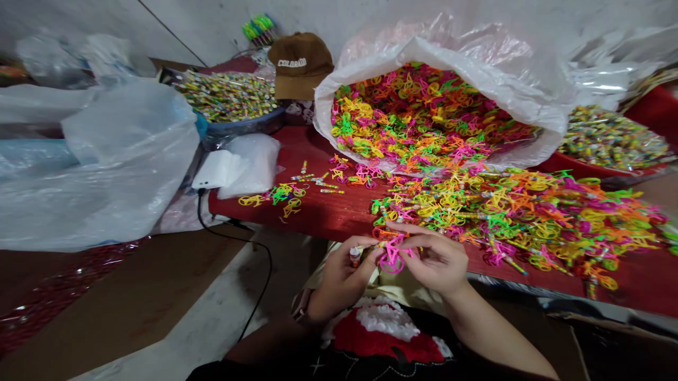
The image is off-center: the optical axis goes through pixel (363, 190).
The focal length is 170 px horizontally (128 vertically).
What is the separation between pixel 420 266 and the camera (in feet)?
0.693

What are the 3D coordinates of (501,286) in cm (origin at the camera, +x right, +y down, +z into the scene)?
(69.4, 64.4, 83.7)

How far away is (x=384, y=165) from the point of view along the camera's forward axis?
0.489m

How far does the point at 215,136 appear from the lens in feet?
1.665

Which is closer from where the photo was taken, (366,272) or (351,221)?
(366,272)

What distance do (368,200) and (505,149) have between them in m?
0.453

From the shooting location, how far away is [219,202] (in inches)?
16.23

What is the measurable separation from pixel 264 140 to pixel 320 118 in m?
0.209

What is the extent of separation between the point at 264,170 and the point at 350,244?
0.367 m

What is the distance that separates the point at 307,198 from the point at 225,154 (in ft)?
0.960

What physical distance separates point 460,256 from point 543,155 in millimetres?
433

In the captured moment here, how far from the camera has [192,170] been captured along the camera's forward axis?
414 millimetres

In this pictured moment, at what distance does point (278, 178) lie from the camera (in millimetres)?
462

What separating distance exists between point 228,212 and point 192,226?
0.292 feet

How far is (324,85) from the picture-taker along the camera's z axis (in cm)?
36.4

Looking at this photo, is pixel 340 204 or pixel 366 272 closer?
pixel 366 272

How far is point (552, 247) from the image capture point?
14.60 inches

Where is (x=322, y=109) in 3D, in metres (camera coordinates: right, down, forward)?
(-0.102, -0.265, 0.414)

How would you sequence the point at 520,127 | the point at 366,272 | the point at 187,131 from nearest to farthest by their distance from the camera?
the point at 366,272, the point at 187,131, the point at 520,127

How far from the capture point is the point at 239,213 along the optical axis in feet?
1.350

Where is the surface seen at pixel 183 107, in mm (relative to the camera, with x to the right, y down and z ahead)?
(-424, -258, 390)

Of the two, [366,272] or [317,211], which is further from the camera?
[317,211]

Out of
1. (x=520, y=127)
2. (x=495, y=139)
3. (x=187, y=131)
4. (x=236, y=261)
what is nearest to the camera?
(x=187, y=131)
